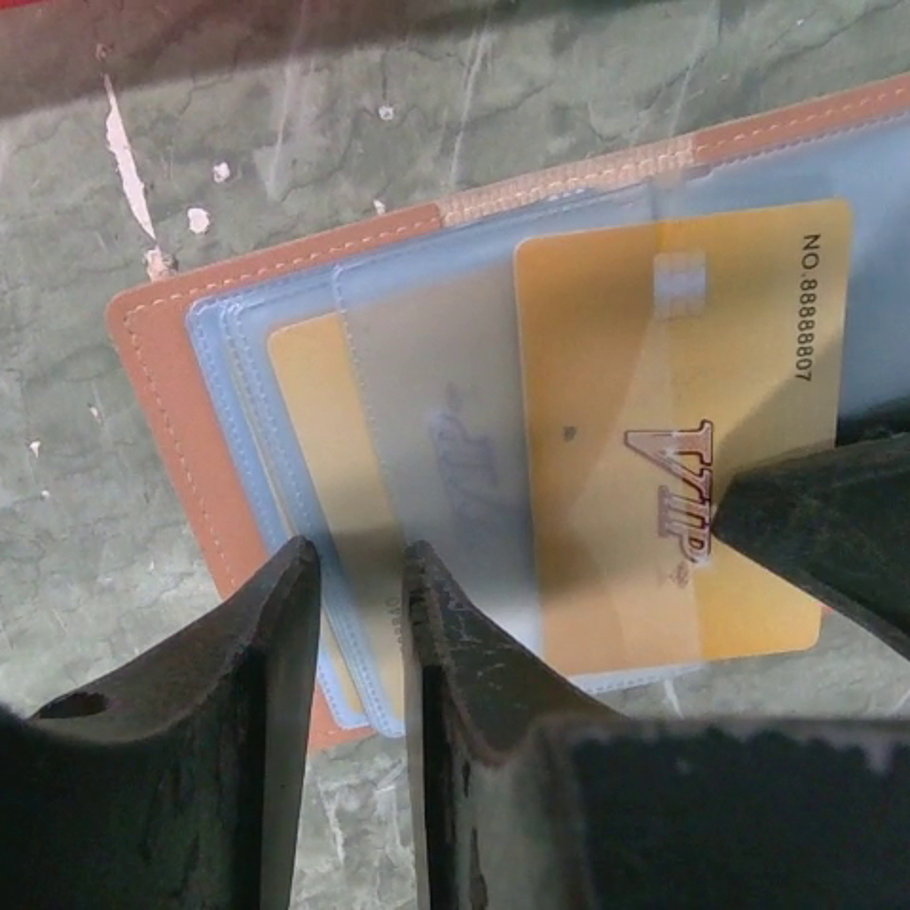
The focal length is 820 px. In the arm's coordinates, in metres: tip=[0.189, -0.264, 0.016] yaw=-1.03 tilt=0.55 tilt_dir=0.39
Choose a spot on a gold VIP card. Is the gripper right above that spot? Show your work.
Gold VIP card: at (681, 313)
Going straight down, the gripper lands at: (357, 542)
Error right in the image ~ 0.055 m
Error up in the image ~ 0.044 m
Image right, in the arm's axes = (cos(yaw), sin(yaw)) = (cos(-1.03), sin(-1.03)) = (0.515, -0.857)
Image up, in the arm's axes = (-sin(yaw), cos(yaw)) = (0.857, 0.515)
Move = error right * image right + error up * image up = 0.055 * (0.515, -0.857) + 0.044 * (0.857, 0.515) = (0.066, -0.024) m
Goal = tip + move = (0.189, -0.264) + (0.066, -0.024) = (0.255, -0.288) m
Length of the move = sqrt(0.066**2 + (-0.024)**2) = 0.070 m
Lined up (within 0.02 m)? 0.070 >= 0.02, so no
